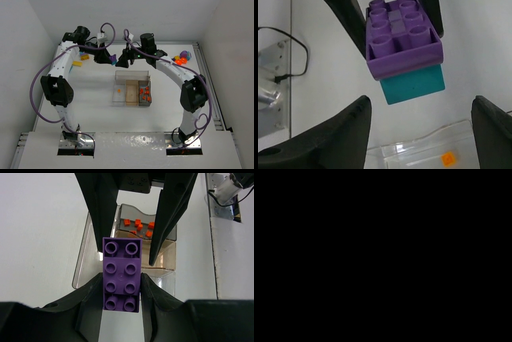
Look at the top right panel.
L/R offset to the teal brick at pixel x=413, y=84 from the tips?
3 millimeters left.

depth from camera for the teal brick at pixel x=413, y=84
124 millimeters.

